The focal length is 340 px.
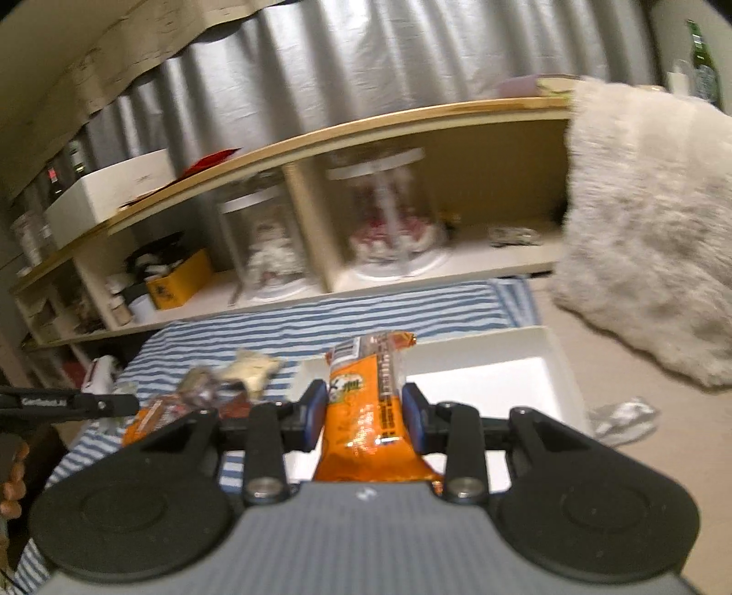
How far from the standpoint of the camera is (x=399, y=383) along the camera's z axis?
126 millimetres

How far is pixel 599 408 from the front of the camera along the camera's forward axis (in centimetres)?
32.2

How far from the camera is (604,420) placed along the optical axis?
29.7cm

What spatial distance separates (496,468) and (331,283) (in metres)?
0.443

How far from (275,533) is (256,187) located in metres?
0.634

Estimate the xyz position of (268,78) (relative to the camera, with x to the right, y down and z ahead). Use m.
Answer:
(-0.248, -0.593, 0.694)

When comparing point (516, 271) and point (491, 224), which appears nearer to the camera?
point (516, 271)

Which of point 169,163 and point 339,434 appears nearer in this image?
point 339,434

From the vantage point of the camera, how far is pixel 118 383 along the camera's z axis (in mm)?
555

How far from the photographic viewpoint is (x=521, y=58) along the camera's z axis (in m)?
0.582

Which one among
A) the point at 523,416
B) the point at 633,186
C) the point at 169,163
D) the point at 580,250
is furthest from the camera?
the point at 169,163

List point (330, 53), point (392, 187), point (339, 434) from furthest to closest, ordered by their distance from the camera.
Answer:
point (330, 53) → point (392, 187) → point (339, 434)

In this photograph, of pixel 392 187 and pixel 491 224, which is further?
pixel 491 224

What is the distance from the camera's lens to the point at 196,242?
940 millimetres

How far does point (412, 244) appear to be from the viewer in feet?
1.963

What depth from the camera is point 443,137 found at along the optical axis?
0.674 meters

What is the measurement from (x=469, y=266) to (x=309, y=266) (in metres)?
0.310

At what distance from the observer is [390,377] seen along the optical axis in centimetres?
12.8

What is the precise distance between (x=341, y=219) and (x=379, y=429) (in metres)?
0.594

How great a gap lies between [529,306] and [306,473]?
38.6 cm

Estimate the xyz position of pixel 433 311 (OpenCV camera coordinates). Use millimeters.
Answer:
(106, 1, 523)

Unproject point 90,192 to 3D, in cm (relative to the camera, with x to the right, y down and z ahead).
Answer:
(-60.5, -26.0, 53.1)

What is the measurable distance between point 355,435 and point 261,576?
0.075 metres
